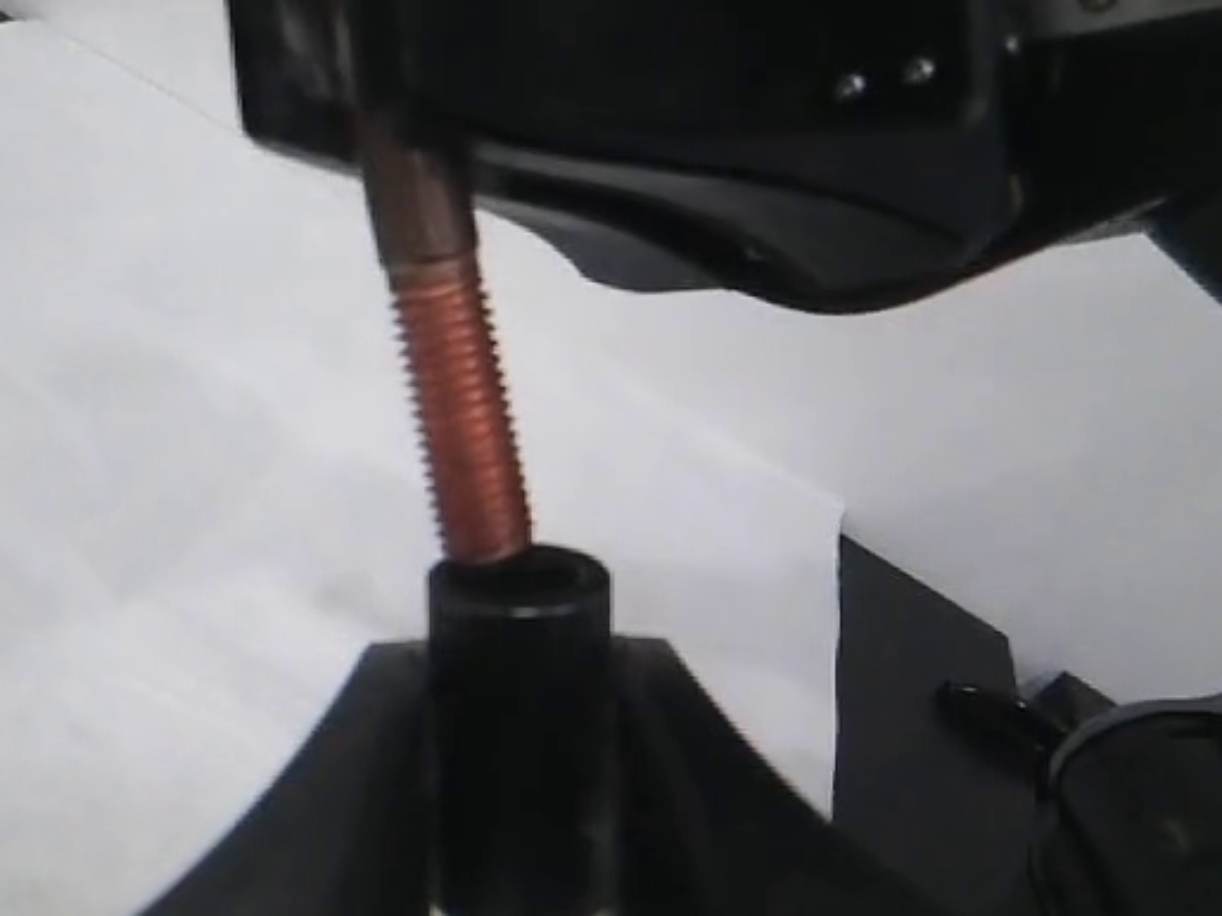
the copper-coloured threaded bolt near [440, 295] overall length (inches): 1.1
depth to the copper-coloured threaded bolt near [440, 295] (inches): 4.0
